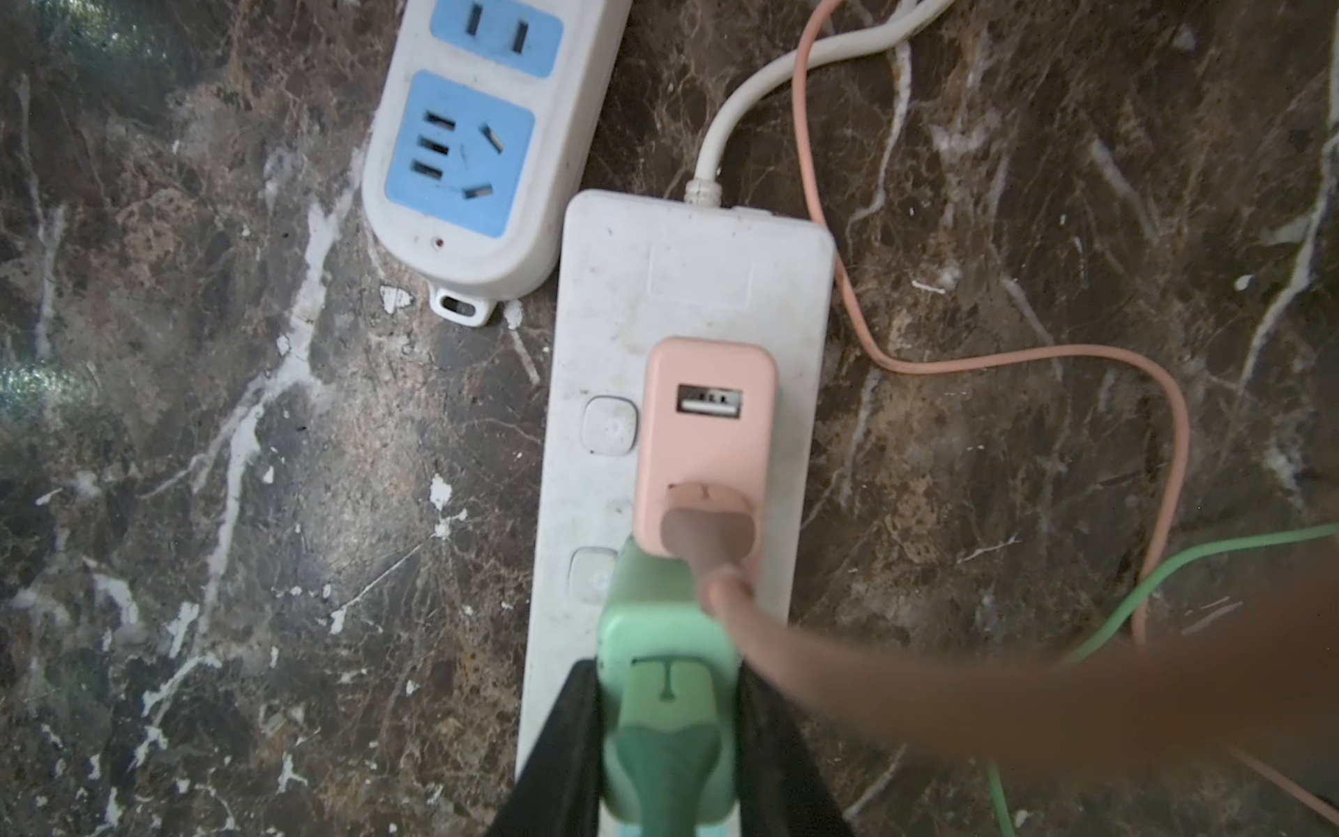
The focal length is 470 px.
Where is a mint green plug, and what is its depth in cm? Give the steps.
Pixel: (667, 658)
Edges: (602, 687), (736, 687)
Span in pixels = 736 − 602 = 134 px
Physical span ≈ 2.2 cm
Depth = focal length × physical span / span in pixels = 470 × 2.2 / 134 = 7.7 cm
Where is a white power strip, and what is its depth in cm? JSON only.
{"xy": [671, 268], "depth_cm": 13.0}
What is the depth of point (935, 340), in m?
0.167
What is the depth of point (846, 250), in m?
0.163
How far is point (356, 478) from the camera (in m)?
0.161
